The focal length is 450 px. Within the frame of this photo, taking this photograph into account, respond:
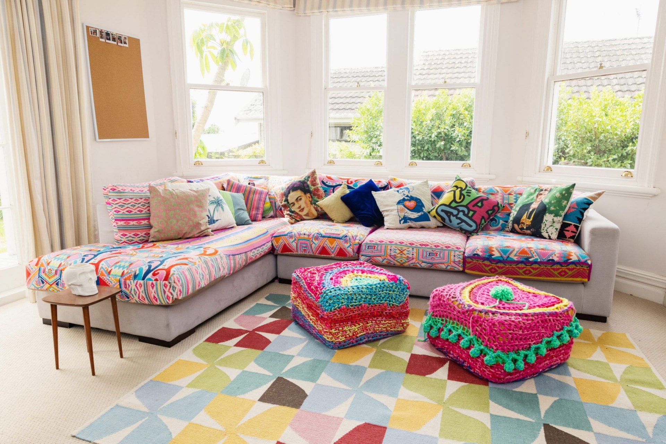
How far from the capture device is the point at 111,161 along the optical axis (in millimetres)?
4027

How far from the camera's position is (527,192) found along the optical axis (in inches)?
140

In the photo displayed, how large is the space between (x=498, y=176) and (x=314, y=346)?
2.82m

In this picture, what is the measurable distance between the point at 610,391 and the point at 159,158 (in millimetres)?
4253

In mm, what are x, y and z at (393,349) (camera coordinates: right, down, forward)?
(341, 724, 2541)

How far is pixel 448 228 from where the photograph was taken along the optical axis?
11.9 ft

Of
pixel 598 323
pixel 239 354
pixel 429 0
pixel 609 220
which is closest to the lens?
pixel 239 354

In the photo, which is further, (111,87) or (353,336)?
(111,87)

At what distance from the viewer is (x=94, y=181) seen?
3865mm

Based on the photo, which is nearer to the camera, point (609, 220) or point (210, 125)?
point (609, 220)

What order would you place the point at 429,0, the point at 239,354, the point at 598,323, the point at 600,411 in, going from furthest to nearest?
the point at 429,0
the point at 598,323
the point at 239,354
the point at 600,411

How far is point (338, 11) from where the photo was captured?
183 inches

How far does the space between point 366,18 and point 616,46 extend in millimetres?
2332

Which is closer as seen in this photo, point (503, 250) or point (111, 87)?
point (503, 250)

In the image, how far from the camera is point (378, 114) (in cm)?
477

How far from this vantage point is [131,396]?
2100mm

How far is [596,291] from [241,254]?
92.5 inches

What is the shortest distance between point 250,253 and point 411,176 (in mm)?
2155

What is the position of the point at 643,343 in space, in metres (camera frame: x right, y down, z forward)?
(1.84, 0.72, 2.66)

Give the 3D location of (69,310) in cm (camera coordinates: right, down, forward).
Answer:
(-165, 55, 281)

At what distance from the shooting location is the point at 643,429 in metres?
1.86

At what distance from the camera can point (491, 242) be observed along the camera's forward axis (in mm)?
3131

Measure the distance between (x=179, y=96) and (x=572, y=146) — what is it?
379 cm
